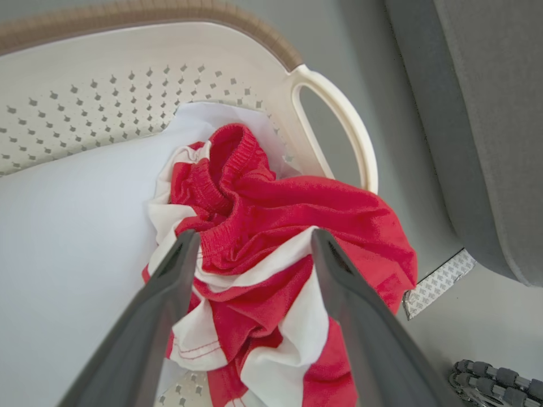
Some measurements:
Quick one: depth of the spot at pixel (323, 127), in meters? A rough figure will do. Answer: Approx. 0.40 meters.
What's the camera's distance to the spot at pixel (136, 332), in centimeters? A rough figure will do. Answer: Approx. 6 centimeters.
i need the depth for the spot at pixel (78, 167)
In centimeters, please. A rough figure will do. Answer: Approx. 21 centimeters.
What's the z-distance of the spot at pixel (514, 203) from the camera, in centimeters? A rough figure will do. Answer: Approx. 33 centimeters.
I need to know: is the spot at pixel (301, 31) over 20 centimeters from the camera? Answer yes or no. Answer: Yes.
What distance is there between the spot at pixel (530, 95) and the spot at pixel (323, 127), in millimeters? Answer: Approx. 217 millimeters.
